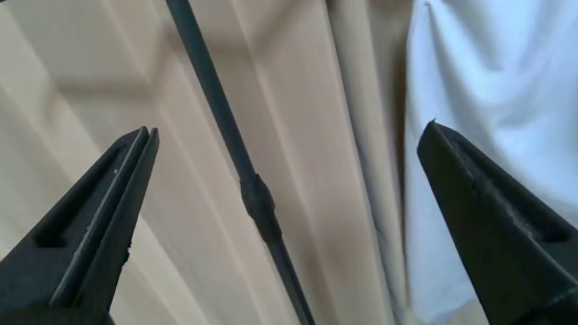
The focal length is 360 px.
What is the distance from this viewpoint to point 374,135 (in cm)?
61.2

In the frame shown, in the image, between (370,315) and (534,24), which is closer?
(534,24)

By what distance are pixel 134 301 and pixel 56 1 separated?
630 millimetres

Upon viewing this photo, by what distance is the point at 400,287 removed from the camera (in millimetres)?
844

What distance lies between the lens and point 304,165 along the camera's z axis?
26.74 inches

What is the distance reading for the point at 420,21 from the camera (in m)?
0.51

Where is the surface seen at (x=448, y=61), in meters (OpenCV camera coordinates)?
(0.218, -0.140, 0.510)

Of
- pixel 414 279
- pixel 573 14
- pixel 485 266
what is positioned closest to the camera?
pixel 485 266

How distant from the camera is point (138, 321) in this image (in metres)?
0.82

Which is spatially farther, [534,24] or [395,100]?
[395,100]

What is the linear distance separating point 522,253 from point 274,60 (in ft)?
1.63

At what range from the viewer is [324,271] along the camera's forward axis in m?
0.88

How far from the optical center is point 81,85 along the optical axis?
0.49 m

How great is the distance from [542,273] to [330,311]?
957 mm

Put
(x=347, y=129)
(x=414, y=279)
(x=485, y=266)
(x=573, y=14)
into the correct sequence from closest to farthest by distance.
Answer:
(x=485, y=266)
(x=573, y=14)
(x=347, y=129)
(x=414, y=279)

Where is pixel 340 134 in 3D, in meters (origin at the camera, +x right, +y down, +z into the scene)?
(0.082, -0.047, 0.591)

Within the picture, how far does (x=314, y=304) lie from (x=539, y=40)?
0.72m

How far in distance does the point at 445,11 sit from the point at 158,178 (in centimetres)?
49.8

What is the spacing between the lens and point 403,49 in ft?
1.94

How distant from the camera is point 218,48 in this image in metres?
0.53

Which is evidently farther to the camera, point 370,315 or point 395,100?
point 370,315

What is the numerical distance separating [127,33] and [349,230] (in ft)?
1.74

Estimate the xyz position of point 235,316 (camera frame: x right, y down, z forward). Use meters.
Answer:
(-0.125, 0.358, 0.841)
